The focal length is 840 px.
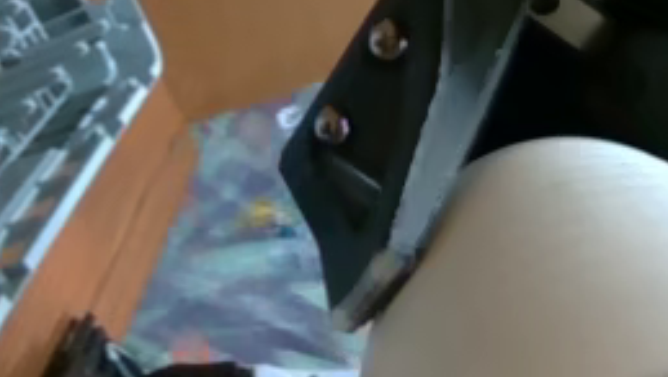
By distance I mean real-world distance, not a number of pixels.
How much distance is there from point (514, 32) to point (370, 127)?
3.1cm

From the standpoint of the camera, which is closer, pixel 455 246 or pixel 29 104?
pixel 455 246

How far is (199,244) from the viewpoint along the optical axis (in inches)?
41.53

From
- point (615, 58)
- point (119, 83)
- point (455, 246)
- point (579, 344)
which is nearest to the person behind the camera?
point (579, 344)

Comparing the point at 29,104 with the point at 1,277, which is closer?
the point at 1,277

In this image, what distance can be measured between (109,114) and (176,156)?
1.017ft

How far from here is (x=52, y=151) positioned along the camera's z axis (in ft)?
1.94

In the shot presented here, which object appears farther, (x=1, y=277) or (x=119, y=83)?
(x=119, y=83)

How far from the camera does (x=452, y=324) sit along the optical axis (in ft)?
0.28

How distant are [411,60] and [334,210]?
27 mm

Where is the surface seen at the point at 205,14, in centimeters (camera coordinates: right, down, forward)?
(-14.3, -19.3, 93.2)

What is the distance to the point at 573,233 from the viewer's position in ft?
0.28

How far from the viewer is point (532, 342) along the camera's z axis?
7.2cm

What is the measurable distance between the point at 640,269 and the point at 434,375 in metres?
0.02

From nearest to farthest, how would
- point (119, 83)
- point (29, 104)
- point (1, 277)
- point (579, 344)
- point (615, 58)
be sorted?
point (579, 344), point (615, 58), point (1, 277), point (29, 104), point (119, 83)

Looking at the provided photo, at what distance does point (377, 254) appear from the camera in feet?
0.37

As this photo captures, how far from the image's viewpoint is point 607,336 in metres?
0.07

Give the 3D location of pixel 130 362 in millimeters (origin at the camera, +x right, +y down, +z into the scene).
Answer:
(-156, 134, 642)

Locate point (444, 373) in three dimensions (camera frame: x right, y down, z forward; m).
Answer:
(0.010, 0.017, 0.078)

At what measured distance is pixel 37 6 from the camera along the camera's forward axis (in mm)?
679

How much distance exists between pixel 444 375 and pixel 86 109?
0.61 m

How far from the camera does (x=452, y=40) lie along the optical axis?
0.428 ft

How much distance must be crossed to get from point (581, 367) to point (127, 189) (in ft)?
2.52
